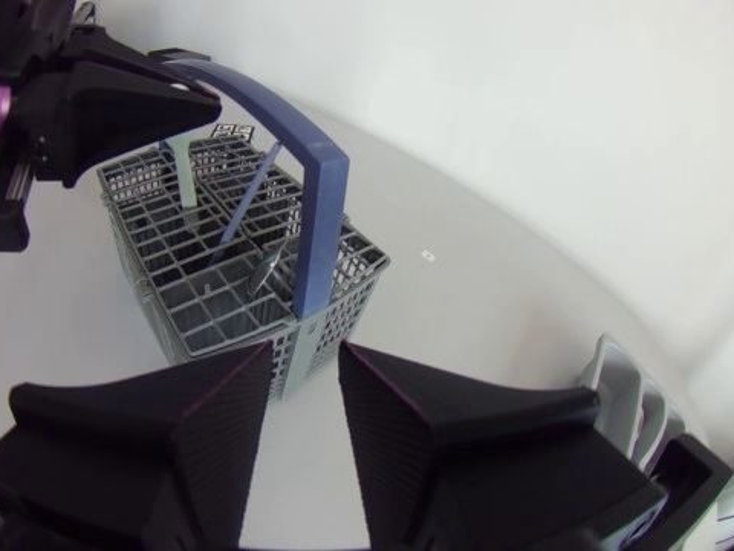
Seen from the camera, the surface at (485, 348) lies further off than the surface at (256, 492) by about 0.165 m.
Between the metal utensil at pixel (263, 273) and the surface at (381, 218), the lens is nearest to the metal utensil at pixel (263, 273).
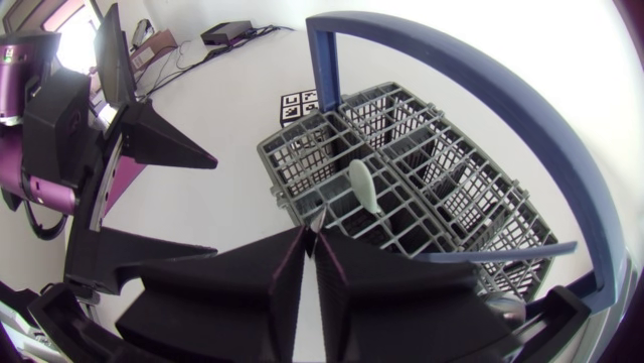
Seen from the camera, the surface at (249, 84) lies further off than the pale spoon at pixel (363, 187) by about 0.389 m.
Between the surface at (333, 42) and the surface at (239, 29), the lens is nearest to the surface at (333, 42).
